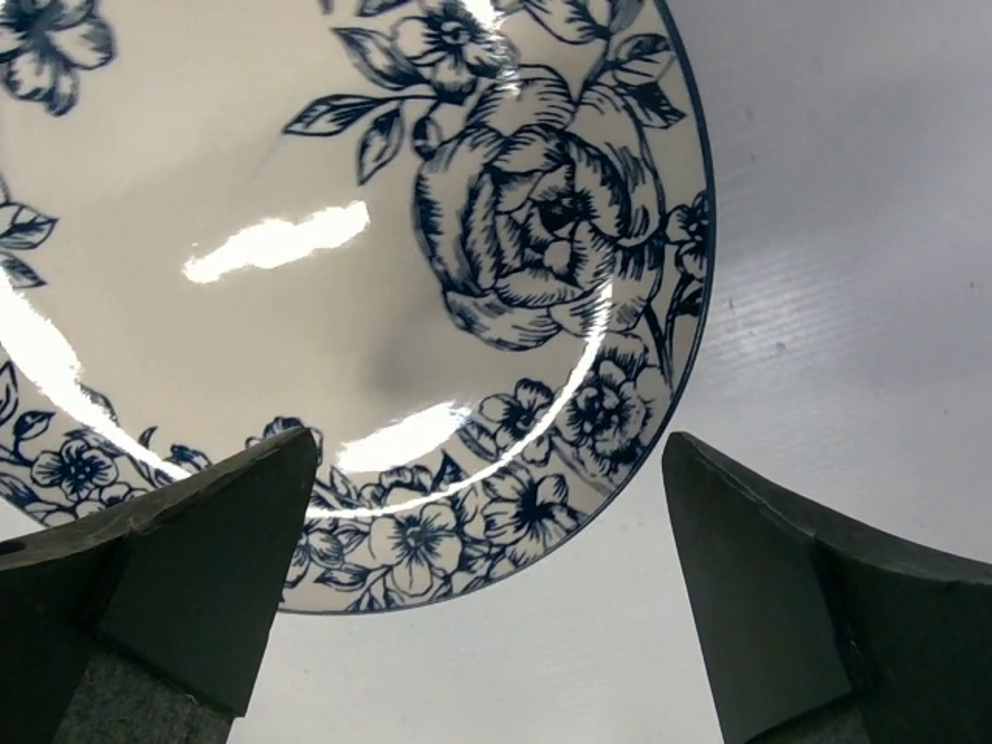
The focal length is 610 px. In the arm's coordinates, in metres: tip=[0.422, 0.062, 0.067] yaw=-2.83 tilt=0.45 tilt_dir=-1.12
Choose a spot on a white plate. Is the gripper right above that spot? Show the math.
White plate: at (405, 228)
Going straight down, the gripper lands at: (495, 399)
Gap right in the image ≈ -0.022 m
Gap up in the image ≈ 0.048 m
Image right, in the arm's axes = (cos(yaw), sin(yaw)) = (cos(-2.83), sin(-2.83)) = (-0.952, -0.307)
Image up, in the arm's axes = (-sin(yaw), cos(yaw)) = (0.307, -0.952)
Move = gap right * image right + gap up * image up = -0.022 * (-0.952, -0.307) + 0.048 * (0.307, -0.952) = (0.036, -0.039) m
Target = tip + move = (0.422, 0.062) + (0.036, -0.039) = (0.458, 0.023) m
Length of the move = sqrt(0.036^2 + (-0.039)^2) = 0.053 m
Lined up (within 0.02 m)? 0.053 >= 0.02, so no
